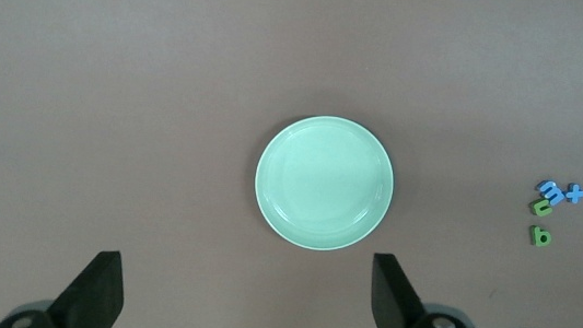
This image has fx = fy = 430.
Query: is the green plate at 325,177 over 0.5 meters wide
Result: no
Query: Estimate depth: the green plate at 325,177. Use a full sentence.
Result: The range from the camera to the green plate at 325,177 is 63.6 centimeters.
